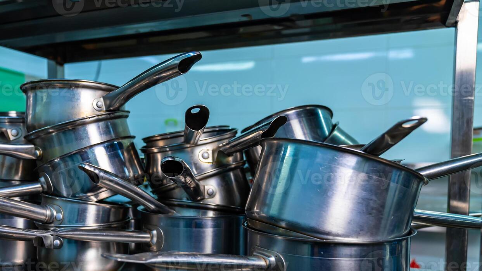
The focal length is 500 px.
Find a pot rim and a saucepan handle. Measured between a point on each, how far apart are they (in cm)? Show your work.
Pot rim: at (332, 242), depth ≈ 57.5 cm
Saucepan handle: at (2, 232), depth ≈ 68.6 cm
Gap across the image ≈ 42.1 cm
Depth gap = 68.6 − 57.5 = 11.1 cm
Distance = √(gap across the image² + depth gap²) = √(42.1² + 11.1²) = 43.5 cm
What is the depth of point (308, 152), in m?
0.595
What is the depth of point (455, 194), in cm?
79.8
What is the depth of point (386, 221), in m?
0.584
